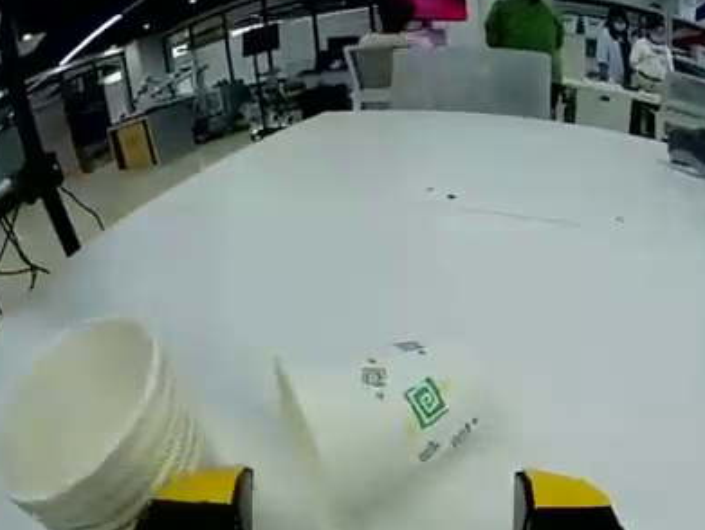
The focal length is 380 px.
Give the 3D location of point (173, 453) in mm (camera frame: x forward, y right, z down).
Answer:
(91, -53, 53)

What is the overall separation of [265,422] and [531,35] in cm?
233.4

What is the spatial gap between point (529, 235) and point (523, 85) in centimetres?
71.2

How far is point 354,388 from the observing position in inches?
5.46

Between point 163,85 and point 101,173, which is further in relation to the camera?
point 101,173

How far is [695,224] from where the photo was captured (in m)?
0.338

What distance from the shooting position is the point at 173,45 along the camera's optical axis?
5.292 m

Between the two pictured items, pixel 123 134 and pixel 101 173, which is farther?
pixel 101 173

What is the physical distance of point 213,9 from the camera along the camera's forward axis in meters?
4.909

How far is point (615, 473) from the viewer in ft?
0.450

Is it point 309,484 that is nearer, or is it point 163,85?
point 309,484

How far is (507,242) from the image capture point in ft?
1.116

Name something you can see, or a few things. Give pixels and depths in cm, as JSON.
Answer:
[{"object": "single paper cup", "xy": [388, 413], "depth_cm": 13.4}]

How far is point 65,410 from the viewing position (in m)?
0.108

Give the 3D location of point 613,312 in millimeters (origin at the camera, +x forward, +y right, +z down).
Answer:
(238, 199, 34)

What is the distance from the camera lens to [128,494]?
2.96 inches

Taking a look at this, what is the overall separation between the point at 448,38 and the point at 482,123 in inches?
94.22

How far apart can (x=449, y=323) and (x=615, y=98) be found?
8.637ft
